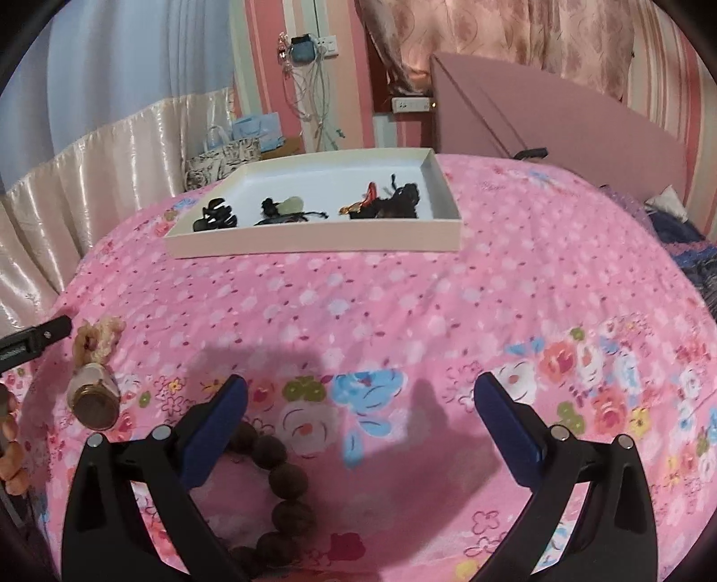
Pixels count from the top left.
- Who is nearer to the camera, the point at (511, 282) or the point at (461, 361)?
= point at (461, 361)
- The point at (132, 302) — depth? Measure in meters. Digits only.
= 0.233
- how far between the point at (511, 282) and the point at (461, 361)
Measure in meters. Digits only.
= 0.091
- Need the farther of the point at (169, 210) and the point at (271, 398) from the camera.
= point at (169, 210)
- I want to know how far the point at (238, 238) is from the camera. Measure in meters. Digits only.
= 0.255
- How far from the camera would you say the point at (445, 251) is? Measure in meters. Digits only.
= 0.242
